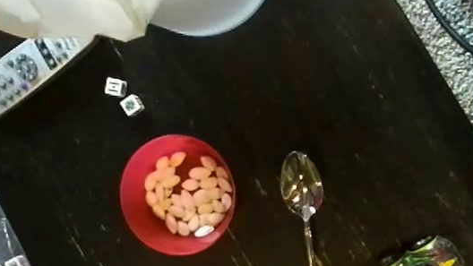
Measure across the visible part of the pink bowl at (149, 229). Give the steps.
Actual size ~ 13.1 cm
Edges: (177, 134), (177, 255)
Size in pixels = 255 - 134 = 121 px
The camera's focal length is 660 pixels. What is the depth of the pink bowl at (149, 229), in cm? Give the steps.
Distance from the camera = focal length * actual size / size in pixels = 660 * 13.1 / 121 = 71.5 cm
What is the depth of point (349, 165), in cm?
67.5
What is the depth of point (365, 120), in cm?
66.8
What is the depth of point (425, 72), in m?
0.651
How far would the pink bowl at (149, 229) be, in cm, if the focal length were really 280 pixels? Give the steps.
Distance from the camera = focal length * actual size / size in pixels = 280 * 13.1 / 121 = 30.3 cm
